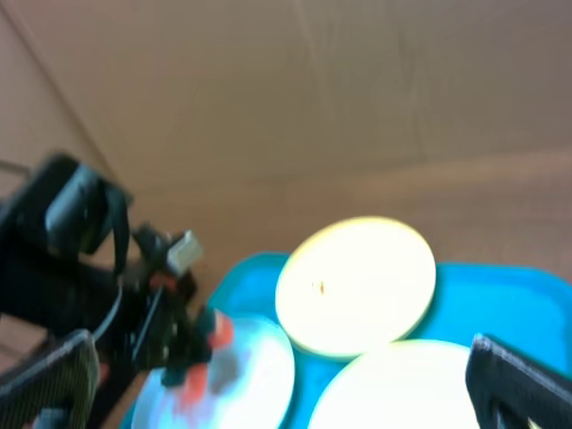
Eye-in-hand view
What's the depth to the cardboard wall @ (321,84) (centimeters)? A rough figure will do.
63
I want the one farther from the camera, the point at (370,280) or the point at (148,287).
point at (370,280)
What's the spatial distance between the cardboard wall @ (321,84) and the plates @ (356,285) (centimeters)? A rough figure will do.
34
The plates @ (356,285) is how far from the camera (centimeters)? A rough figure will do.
46
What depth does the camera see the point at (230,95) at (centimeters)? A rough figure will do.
72
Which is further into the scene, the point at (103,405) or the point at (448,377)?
point at (103,405)
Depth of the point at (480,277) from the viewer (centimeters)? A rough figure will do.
40
